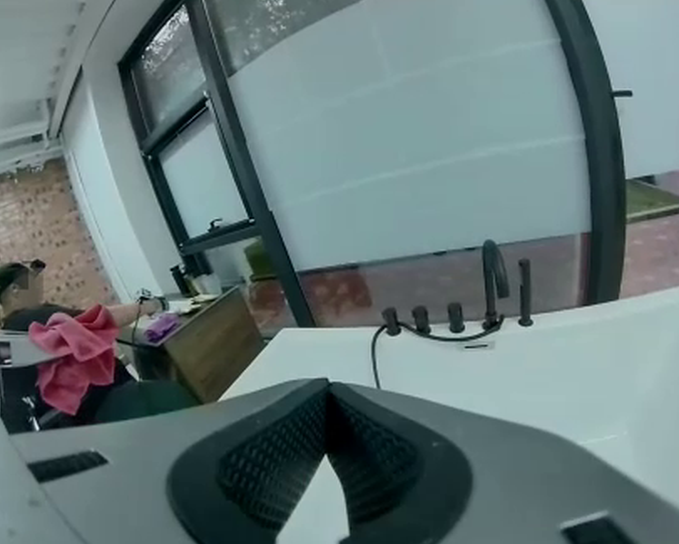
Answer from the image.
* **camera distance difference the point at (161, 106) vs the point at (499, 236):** 15.5 in
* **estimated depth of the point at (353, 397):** 3.8 in
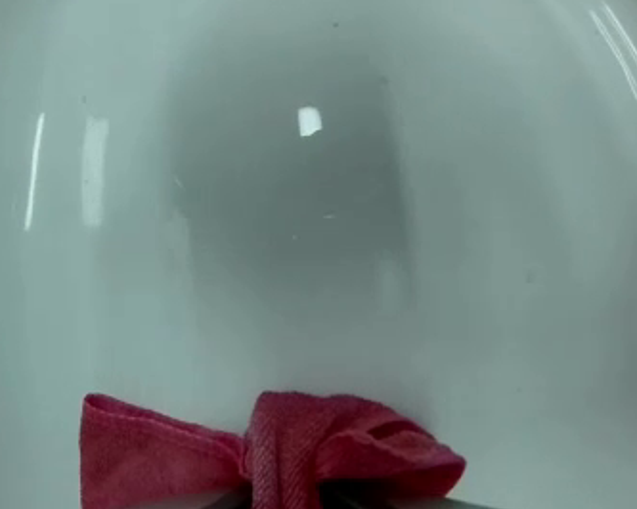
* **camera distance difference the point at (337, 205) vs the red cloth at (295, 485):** 1.9 in
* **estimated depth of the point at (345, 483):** 2.9 in
